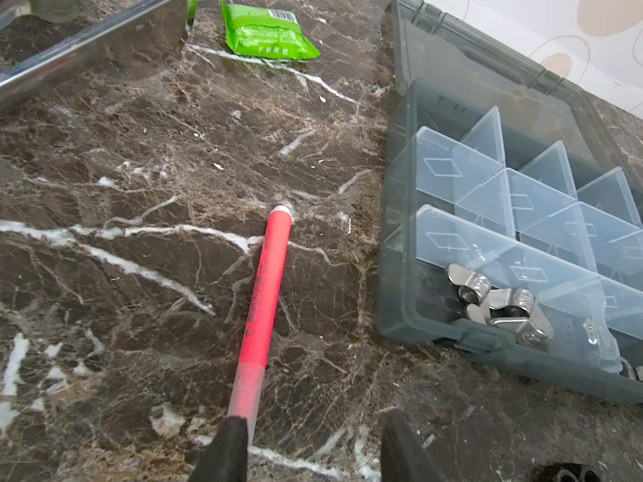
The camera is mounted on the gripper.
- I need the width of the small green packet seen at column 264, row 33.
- 4.0 cm.
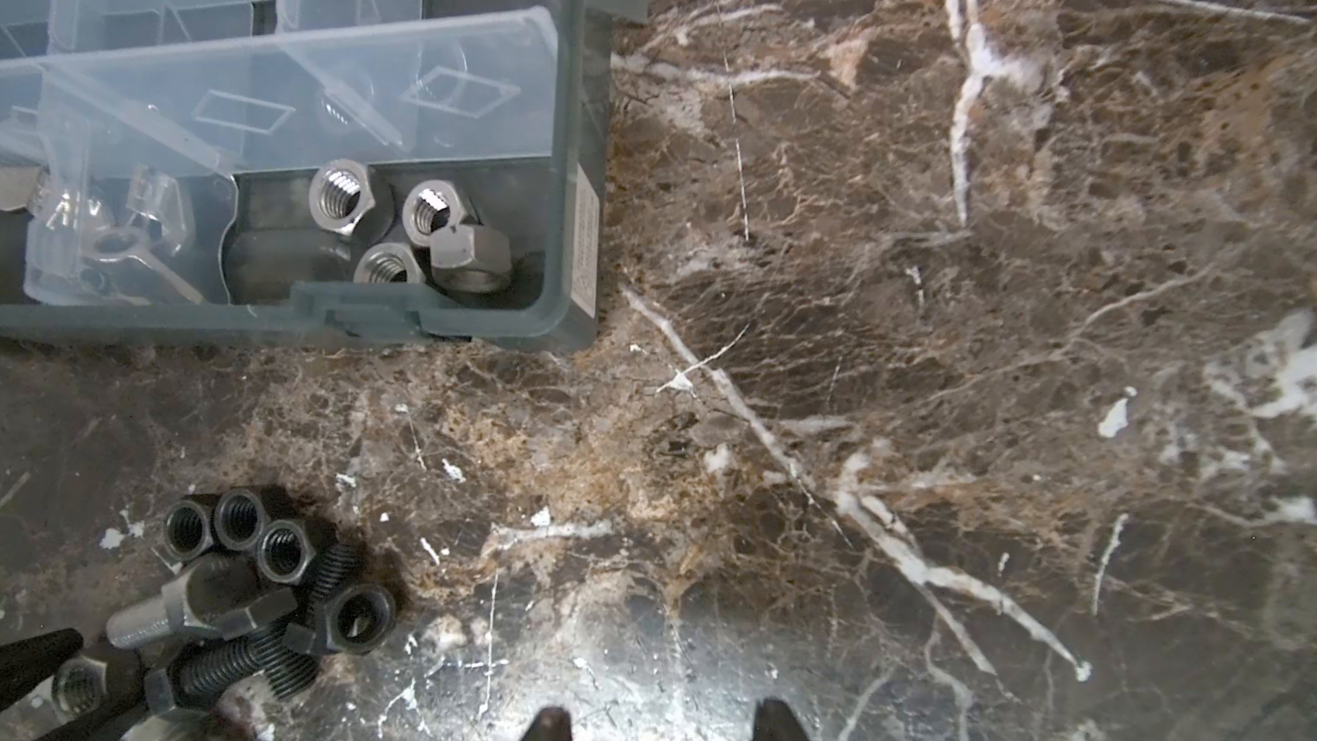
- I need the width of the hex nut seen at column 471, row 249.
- 2.3 cm.
